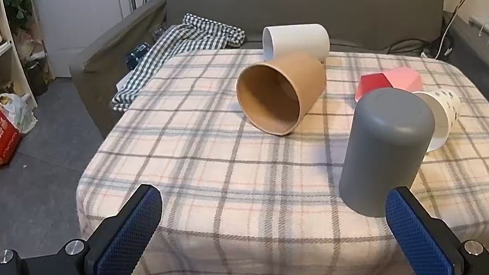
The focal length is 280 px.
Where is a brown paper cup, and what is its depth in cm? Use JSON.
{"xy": [276, 91], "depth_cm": 39.1}
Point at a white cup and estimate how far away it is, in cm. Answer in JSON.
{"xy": [444, 102], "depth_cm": 28.0}
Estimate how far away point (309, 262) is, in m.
0.223
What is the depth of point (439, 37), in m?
0.975
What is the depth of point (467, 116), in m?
0.357
